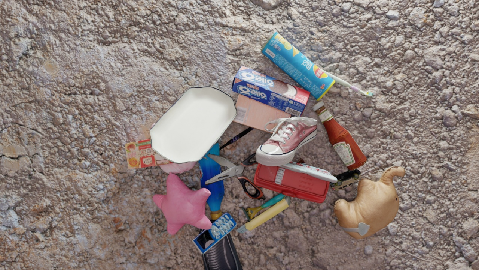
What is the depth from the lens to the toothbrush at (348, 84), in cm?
96.0
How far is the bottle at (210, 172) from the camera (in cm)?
94.6
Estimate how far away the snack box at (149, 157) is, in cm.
94.8
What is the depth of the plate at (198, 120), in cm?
91.1
